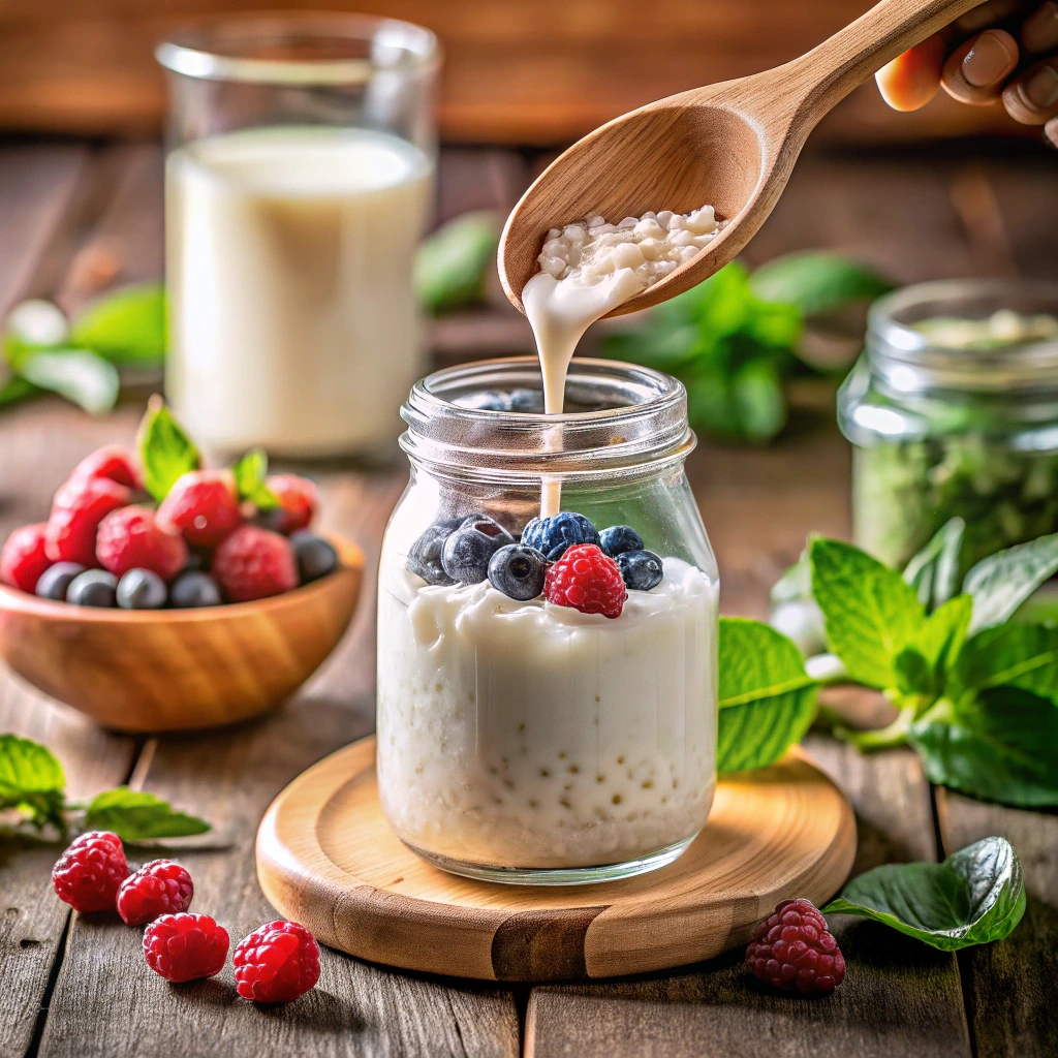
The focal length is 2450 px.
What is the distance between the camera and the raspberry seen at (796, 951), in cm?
~54.3 centimeters
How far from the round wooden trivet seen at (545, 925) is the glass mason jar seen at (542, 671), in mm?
~57 millimeters
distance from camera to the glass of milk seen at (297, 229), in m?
~0.874 meters
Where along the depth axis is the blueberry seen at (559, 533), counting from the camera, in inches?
~21.7 inches
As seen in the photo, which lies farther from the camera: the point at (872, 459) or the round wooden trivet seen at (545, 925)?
the point at (872, 459)
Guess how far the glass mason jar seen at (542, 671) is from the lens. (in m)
~0.554 meters
